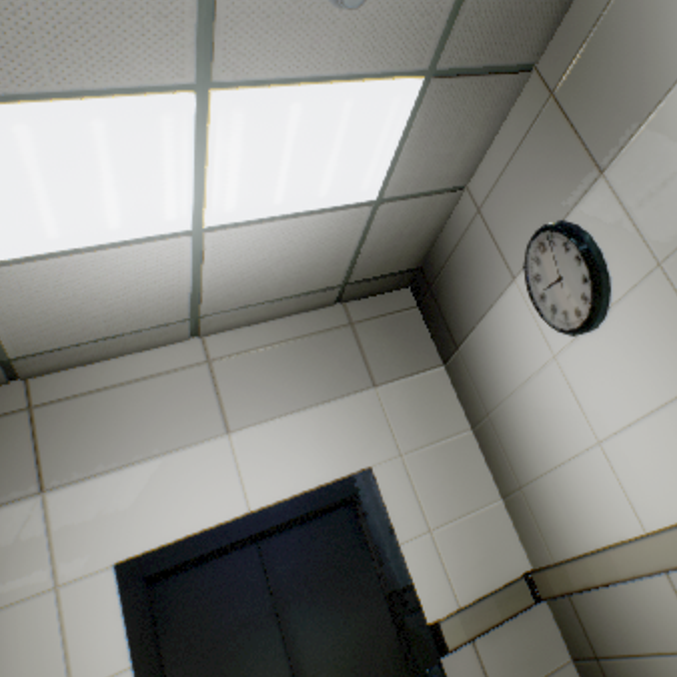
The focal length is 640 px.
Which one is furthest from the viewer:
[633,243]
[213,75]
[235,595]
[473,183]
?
[235,595]

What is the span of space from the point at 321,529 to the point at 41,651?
1.49 m

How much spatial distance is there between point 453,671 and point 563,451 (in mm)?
1441

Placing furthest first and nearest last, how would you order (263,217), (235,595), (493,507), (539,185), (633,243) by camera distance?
(493,507) → (235,595) → (263,217) → (539,185) → (633,243)

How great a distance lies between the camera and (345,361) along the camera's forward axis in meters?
4.65

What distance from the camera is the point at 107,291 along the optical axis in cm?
362

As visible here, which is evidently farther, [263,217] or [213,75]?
[263,217]

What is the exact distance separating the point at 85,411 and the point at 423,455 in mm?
2101

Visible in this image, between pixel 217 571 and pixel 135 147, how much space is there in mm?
2531

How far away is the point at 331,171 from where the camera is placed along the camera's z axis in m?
3.23

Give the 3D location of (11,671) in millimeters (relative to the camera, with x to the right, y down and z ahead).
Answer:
(-1509, 1548, 3701)

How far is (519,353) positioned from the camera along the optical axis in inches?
148

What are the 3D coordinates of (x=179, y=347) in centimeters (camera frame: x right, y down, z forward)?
(-99, 2, 449)

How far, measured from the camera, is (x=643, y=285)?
2654mm

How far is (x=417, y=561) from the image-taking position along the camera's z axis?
419 centimetres

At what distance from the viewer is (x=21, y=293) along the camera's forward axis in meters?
3.39

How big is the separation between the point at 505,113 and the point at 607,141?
755 mm

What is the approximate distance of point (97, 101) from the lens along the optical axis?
239 cm

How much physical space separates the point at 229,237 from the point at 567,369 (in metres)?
1.94

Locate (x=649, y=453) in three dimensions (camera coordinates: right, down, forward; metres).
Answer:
(1.47, 0.54, 2.92)

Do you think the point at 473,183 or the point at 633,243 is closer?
the point at 633,243

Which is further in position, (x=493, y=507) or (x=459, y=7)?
(x=493, y=507)

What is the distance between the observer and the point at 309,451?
4352 mm
